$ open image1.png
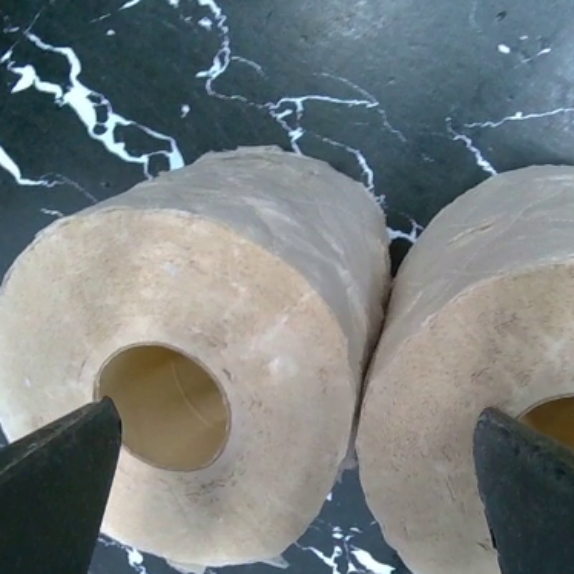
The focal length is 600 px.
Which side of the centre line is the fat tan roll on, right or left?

Right.

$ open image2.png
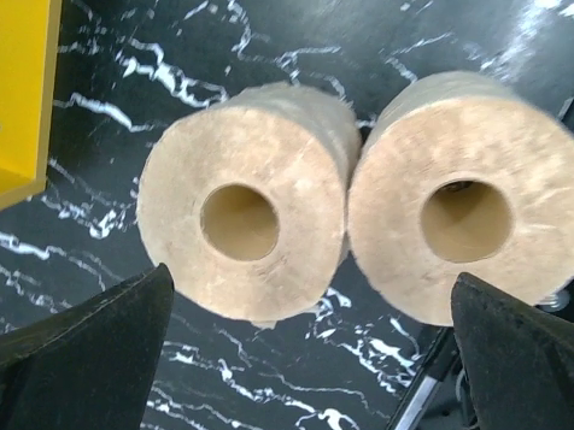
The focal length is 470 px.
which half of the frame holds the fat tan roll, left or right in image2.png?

Right.

